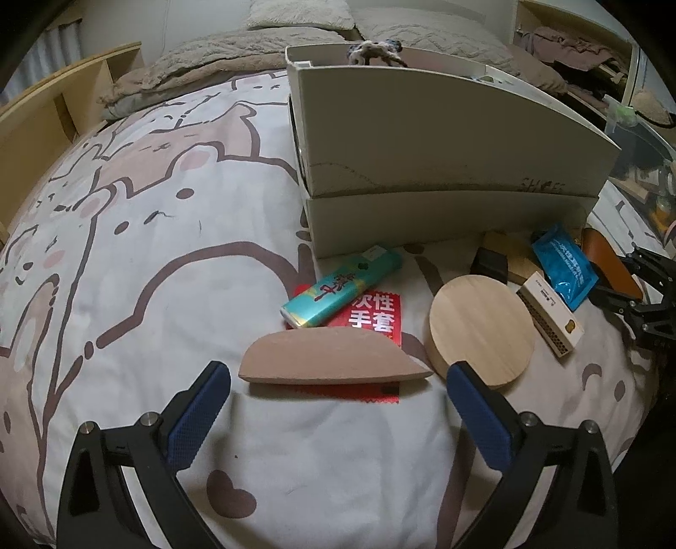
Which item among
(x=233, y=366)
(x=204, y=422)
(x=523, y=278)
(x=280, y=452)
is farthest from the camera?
(x=523, y=278)

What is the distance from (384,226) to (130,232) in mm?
233

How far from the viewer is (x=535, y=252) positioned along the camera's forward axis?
0.508ft

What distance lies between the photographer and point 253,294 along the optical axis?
0.154 m

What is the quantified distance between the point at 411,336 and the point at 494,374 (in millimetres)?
49

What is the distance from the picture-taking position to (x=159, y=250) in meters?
0.174

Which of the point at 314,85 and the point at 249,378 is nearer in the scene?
the point at 314,85

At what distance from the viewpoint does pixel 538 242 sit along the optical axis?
155mm

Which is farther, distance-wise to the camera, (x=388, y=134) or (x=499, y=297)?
(x=499, y=297)

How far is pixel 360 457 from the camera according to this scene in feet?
0.326

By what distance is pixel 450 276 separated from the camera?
0.511 feet

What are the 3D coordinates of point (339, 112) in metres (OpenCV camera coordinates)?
(0.002, -0.077, 0.093)

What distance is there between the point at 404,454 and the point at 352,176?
139 millimetres

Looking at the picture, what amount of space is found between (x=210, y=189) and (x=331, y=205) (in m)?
0.157

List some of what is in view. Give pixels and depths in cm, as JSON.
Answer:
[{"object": "bear-print bedspread", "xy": [147, 236], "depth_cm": 18.5}, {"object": "teal tube", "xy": [342, 287], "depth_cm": 14.3}, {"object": "cream shoe box", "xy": [444, 152], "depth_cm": 11.7}, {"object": "round wooden disc", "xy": [479, 329], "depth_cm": 11.8}, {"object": "small white box", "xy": [549, 314], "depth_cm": 11.6}, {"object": "black block", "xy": [490, 262], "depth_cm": 13.7}]

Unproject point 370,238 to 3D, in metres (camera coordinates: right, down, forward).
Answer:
(0.023, -0.033, 0.163)

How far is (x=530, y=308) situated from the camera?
129mm

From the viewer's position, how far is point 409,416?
0.358 ft
